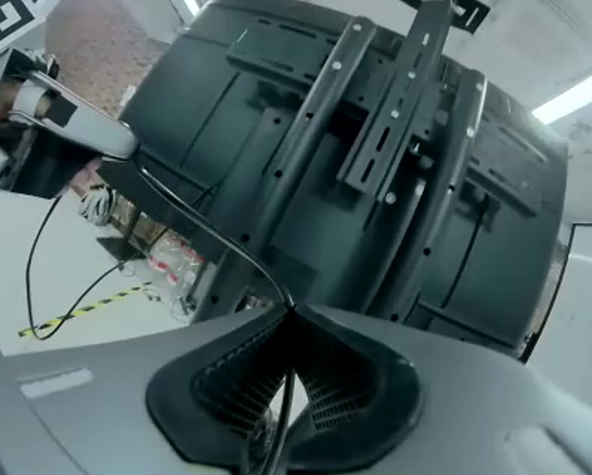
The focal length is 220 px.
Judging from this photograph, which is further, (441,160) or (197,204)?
(197,204)

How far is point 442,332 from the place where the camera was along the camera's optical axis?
1.215 feet

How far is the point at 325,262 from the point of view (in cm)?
37.3

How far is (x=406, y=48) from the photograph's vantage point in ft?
0.960

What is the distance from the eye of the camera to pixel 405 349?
7.2 cm

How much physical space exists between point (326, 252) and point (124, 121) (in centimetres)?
57.7

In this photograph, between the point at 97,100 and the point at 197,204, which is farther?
the point at 97,100

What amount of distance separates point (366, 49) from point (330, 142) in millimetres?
168

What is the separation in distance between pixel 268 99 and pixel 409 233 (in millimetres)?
369

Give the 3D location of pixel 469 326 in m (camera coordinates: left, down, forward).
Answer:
(-0.339, 0.189, 0.380)

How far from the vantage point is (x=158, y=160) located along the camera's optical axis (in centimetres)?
41.4

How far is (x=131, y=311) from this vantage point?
54.55 inches

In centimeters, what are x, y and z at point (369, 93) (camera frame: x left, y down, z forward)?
(-12.3, -23.0, 30.7)

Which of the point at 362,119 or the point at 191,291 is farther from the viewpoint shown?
the point at 191,291

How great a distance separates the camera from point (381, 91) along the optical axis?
0.303m

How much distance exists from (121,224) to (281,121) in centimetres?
276.0

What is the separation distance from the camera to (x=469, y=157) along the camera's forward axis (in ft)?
0.845

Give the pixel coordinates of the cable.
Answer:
(203, 221)
